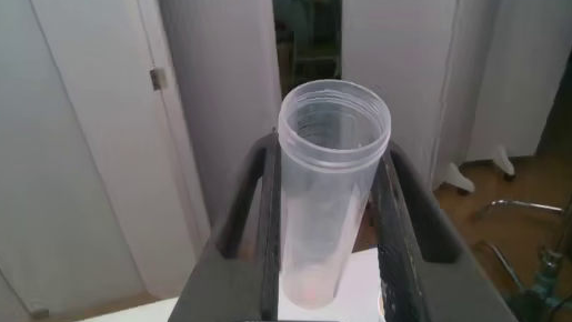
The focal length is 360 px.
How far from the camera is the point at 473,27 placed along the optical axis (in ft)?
4.441

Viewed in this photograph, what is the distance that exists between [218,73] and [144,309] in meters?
0.676

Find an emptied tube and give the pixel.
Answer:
(330,182)

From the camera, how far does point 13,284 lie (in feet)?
4.117

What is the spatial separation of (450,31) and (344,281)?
1106mm

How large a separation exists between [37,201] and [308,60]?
1.740 meters

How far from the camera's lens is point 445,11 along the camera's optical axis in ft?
3.989

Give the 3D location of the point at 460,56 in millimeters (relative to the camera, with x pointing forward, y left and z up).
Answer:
(1346, -661, 398)

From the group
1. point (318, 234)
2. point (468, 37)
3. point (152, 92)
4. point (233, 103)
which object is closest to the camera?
point (318, 234)

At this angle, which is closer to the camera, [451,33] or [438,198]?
[451,33]

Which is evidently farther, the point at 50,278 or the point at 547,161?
the point at 547,161

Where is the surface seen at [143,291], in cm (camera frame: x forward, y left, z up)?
(141.8, 55.7, -51.2)

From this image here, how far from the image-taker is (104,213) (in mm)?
1208

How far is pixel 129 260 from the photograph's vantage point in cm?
132.9

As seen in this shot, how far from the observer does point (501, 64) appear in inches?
63.77

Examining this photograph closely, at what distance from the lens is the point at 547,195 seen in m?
1.633

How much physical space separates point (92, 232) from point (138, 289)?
31.9 cm

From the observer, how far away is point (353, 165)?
0.110 metres
